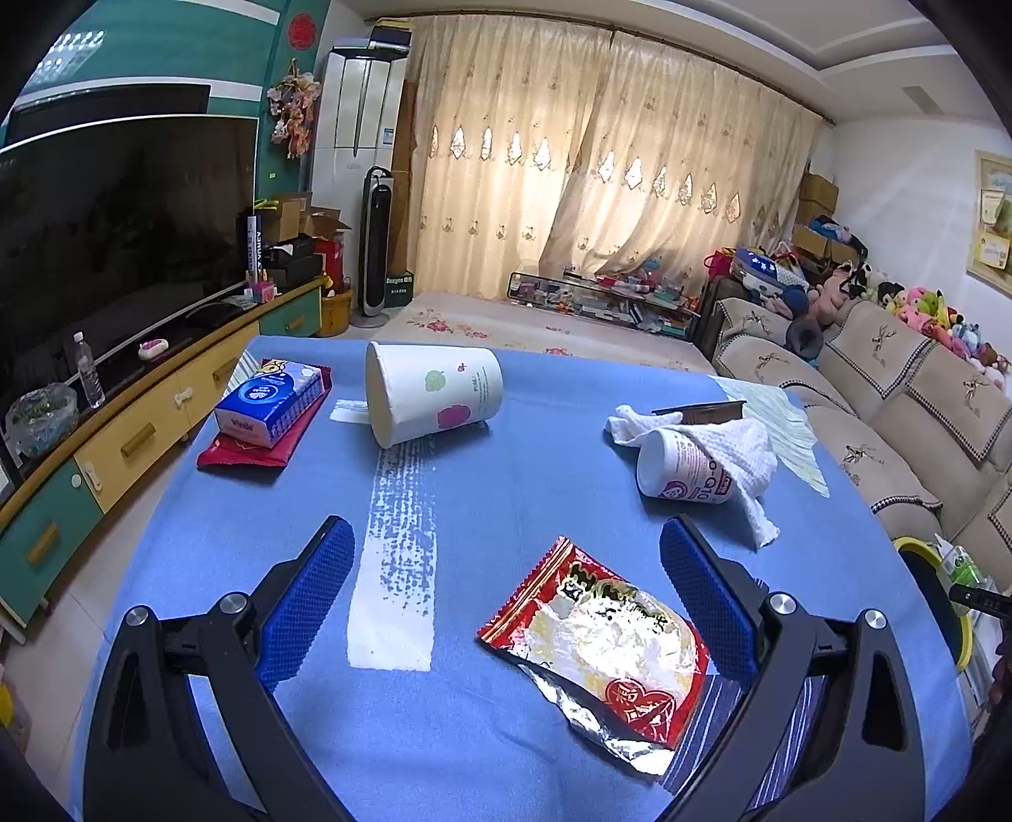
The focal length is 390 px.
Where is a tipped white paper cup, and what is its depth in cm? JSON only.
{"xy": [434, 392], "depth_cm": 23.6}
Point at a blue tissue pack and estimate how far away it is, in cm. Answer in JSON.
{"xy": [269, 401], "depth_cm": 22.5}
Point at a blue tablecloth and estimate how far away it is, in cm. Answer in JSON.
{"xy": [480, 494], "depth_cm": 23.1}
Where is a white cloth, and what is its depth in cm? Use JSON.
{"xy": [734, 456], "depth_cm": 22.0}
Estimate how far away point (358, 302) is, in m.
2.205
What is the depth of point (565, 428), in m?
0.302
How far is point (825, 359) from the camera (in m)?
1.546
